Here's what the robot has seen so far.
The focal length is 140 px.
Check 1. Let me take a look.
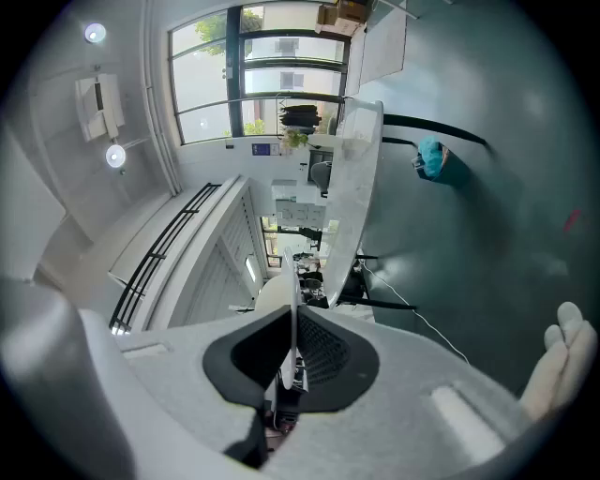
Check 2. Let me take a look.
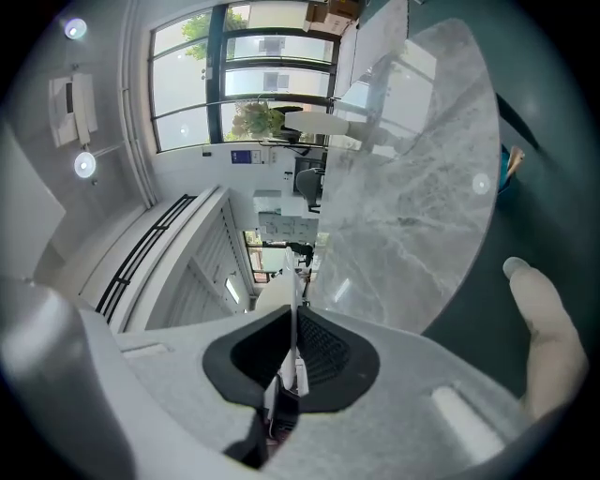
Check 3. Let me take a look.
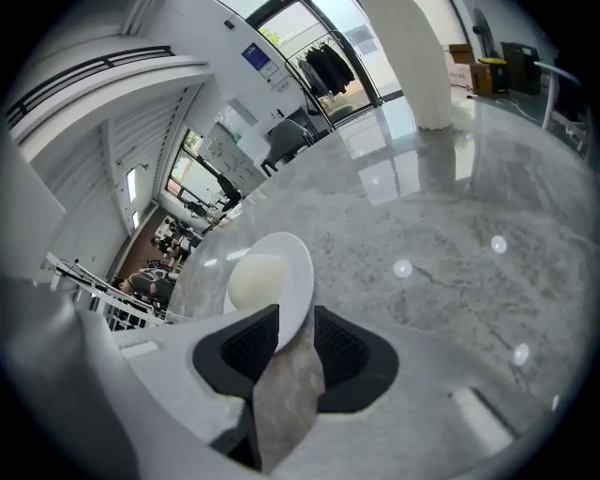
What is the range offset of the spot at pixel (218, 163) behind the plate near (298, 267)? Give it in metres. 2.54 meters
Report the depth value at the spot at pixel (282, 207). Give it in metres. 0.26 meters
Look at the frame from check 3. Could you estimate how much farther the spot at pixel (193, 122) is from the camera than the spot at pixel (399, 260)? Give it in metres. 2.11 meters
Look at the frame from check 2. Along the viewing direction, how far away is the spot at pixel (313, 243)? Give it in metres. 4.08 meters
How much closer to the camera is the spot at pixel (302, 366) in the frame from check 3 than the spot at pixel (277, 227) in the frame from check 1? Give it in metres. 5.28 meters
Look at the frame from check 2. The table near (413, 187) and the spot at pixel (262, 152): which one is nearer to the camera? The table near (413, 187)
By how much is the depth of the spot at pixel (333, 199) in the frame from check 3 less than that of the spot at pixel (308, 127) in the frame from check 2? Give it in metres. 0.22 meters
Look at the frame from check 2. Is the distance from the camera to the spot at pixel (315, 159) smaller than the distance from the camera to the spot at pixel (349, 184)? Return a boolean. False
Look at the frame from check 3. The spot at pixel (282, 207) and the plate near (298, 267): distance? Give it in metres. 0.14 meters
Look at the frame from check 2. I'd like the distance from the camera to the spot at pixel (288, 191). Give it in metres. 3.22 meters
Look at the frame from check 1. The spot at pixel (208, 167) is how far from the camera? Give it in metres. 3.42 meters
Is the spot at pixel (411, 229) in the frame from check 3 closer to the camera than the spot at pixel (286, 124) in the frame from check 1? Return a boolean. True
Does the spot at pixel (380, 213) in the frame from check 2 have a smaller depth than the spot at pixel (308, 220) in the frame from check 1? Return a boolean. True
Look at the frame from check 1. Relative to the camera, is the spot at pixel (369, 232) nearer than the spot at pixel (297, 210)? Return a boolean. True
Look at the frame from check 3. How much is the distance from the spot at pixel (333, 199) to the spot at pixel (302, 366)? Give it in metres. 0.19 meters
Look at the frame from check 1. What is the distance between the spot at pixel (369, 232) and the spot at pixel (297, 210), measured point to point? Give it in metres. 2.49 meters
